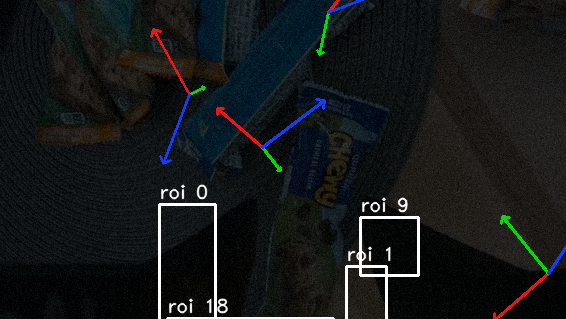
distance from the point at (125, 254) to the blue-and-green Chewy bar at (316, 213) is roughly 5.4 inches
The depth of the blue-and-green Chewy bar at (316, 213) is 5.2 inches.
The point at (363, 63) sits 5.8 inches from the camera.
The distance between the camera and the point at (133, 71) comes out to 6.0 inches.
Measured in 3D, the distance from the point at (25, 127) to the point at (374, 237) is 9.5 inches.
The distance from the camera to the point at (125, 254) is 7.4 inches.
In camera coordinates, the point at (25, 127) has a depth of 7.8 inches.
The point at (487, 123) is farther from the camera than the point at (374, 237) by 1.7 inches.
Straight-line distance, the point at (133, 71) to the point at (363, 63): 4.8 inches.
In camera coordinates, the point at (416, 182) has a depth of 5.7 inches.
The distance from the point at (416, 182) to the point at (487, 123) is 1.7 inches.
